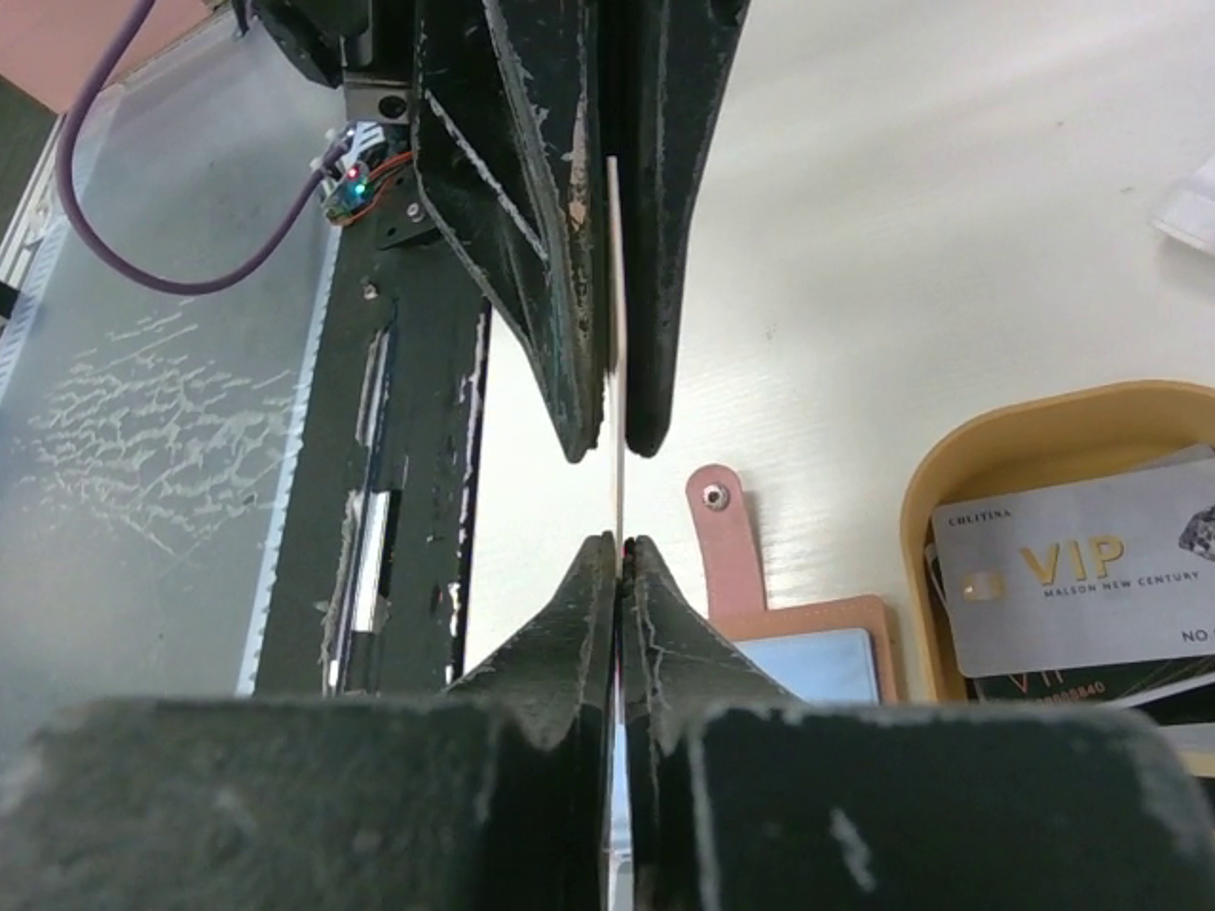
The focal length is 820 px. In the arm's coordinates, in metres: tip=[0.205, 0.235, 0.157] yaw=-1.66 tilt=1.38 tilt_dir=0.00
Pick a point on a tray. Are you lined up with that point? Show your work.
Tray: pixel (1071, 437)
Spot straight below the gripper: (815, 698)
Error right in the image ~ 0.090 m
Error up in the image ~ 0.063 m
Image right, in the arm's axes = (cos(yaw), sin(yaw)) = (cos(-1.66), sin(-1.66)) = (-0.089, -0.996)
Image up, in the arm's axes = (-sin(yaw), cos(yaw)) = (0.996, -0.089)
Move = error right * image right + error up * image up = 0.090 * (-0.089, -0.996) + 0.063 * (0.996, -0.089) = (0.055, -0.095) m
Target = tip + move = (0.205, 0.235) + (0.055, -0.095) = (0.260, 0.140) m
Distance to move = sqrt(0.055**2 + (-0.095)**2) = 0.110 m
Lined up (within 0.02 m)? 0.110 >= 0.02, so no
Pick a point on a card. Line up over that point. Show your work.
Card: pixel (1126, 568)
Spot straight below the gripper: (815, 698)
Error right in the image ~ 0.095 m
Error up in the image ~ 0.024 m
Image right, in the arm's axes = (cos(yaw), sin(yaw)) = (cos(-1.66), sin(-1.66)) = (-0.089, -0.996)
Image up, in the arm's axes = (-sin(yaw), cos(yaw)) = (0.996, -0.089)
Move = error right * image right + error up * image up = 0.095 * (-0.089, -0.996) + 0.024 * (0.996, -0.089) = (0.015, -0.097) m
Target = tip + move = (0.205, 0.235) + (0.015, -0.097) = (0.220, 0.138) m
Distance to move = sqrt(0.015**2 + (-0.097)**2) = 0.098 m
Lined up to begin with (within 0.02 m)? 0.098 >= 0.02, so no
